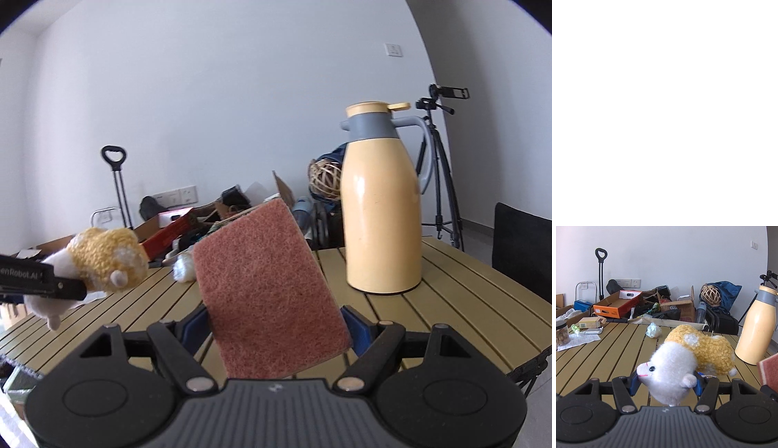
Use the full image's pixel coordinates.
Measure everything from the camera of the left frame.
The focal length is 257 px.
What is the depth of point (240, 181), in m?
1.249
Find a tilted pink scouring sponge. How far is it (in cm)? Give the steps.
Pixel: (272, 289)
Endpoints: (209, 318), (321, 271)
Span in pixels = sqrt((321 - 209)^2 + (318 - 271)^2) = 121 px
Physical span ≈ 6.0 cm
Distance = focal length * physical span / span in pixels = 257 * 6.0 / 121 = 12.7 cm
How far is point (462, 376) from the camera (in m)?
0.049
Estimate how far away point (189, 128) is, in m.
1.194
